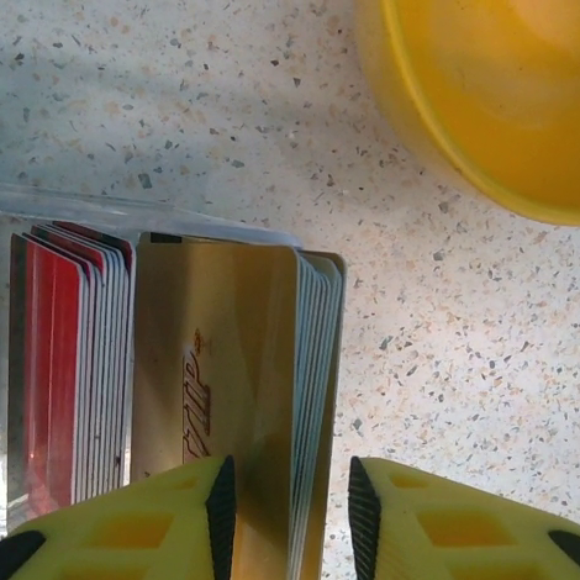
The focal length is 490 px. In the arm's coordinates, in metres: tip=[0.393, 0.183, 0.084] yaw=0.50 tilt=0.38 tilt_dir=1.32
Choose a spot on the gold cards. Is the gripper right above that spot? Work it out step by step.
Gold cards: at (216, 358)
Where the gripper would land: (292, 480)
Error right in the image ≈ -0.013 m
Error up in the image ≈ 0.023 m
Image right, in the arm's axes = (cos(yaw), sin(yaw)) = (cos(0.50), sin(0.50)) = (0.878, 0.479)
Image up, in the arm's axes = (-sin(yaw), cos(yaw)) = (-0.479, 0.878)
Move = error right × image right + error up × image up = -0.013 × (0.878, 0.479) + 0.023 × (-0.479, 0.878) = (-0.022, 0.014) m
Goal = tip + move = (0.393, 0.183) + (-0.022, 0.014) = (0.371, 0.197) m
Distance to move = √((-0.022)² + 0.014²) = 0.026 m
Lined up (within 0.02 m)? 0.026 ≥ 0.02, so no
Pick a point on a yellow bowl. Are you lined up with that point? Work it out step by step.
Yellow bowl: at (531, 98)
Where the gripper would land: (292, 480)
Error right in the image ≈ 0.096 m
Error up in the image ≈ 0.086 m
Image right, in the arm's axes = (cos(yaw), sin(yaw)) = (cos(0.50), sin(0.50)) = (0.878, 0.479)
Image up, in the arm's axes = (-sin(yaw), cos(yaw)) = (-0.479, 0.878)
Move = error right × image right + error up × image up = 0.096 × (0.878, 0.479) + 0.086 × (-0.479, 0.878) = (0.043, 0.121) m
Goal = tip + move = (0.393, 0.183) + (0.043, 0.121) = (0.436, 0.304) m
Distance to move = √(0.043² + 0.121²) = 0.128 m
Lined up (within 0.02 m)? 0.128 ≥ 0.02, so no
